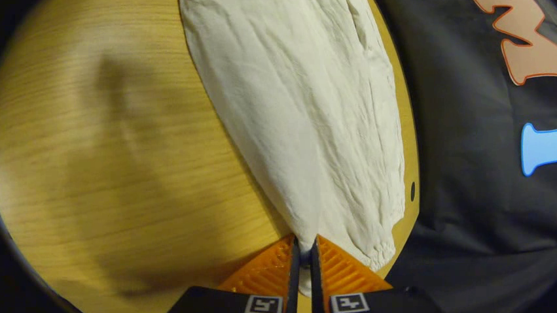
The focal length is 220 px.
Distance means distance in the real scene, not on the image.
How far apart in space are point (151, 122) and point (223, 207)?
0.062 meters

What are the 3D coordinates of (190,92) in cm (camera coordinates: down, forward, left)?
(-3.6, 9.5, 4.5)

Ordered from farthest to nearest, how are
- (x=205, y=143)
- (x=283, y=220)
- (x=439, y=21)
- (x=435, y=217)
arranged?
(x=435, y=217) > (x=439, y=21) > (x=283, y=220) > (x=205, y=143)

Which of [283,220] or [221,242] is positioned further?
[283,220]

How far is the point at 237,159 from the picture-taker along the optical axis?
0.381ft

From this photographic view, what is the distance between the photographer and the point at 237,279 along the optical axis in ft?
0.290

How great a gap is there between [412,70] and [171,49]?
711 millimetres

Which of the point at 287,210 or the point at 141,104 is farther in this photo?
the point at 287,210

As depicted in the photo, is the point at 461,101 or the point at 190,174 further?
the point at 461,101

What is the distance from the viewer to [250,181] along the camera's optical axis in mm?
122

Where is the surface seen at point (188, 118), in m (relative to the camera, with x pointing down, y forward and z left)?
(-0.021, 0.095, 0.045)

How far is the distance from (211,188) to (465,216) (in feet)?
2.656

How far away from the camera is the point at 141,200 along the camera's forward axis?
79 millimetres

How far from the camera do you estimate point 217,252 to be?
0.103 metres

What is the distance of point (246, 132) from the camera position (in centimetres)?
11.5

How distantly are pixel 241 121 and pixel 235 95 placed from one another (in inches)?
0.67

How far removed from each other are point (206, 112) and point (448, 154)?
70.2cm

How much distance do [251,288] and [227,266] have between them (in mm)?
31

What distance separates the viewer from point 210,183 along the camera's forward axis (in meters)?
0.104

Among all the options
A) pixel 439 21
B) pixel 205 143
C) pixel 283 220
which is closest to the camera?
pixel 205 143

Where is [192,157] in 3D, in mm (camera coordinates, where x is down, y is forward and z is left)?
(1, 98, 42)

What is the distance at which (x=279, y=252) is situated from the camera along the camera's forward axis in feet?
0.383

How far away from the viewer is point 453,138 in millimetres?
485
